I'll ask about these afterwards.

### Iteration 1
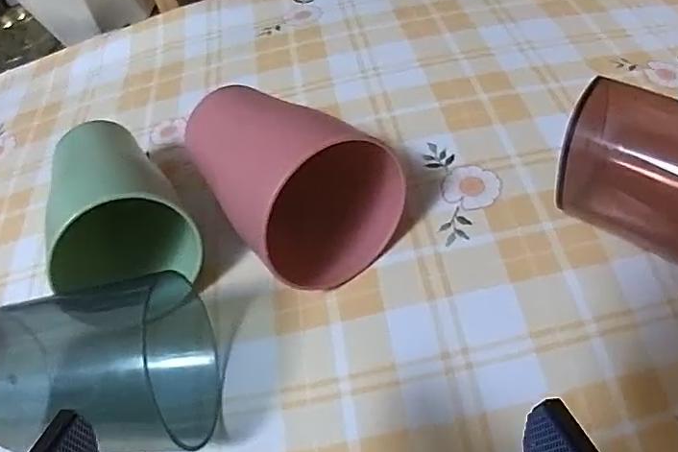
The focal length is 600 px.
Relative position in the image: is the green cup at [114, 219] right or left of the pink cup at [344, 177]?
Left.

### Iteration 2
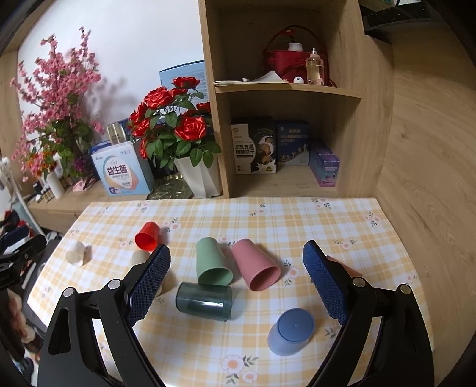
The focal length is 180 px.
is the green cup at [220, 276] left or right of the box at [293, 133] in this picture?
Left.
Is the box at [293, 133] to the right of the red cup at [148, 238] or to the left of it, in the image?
Right.
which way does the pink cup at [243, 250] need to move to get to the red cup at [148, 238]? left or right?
Left.
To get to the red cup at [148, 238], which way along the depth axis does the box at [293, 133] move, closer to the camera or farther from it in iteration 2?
Closer.
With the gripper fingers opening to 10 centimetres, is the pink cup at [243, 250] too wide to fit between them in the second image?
No.
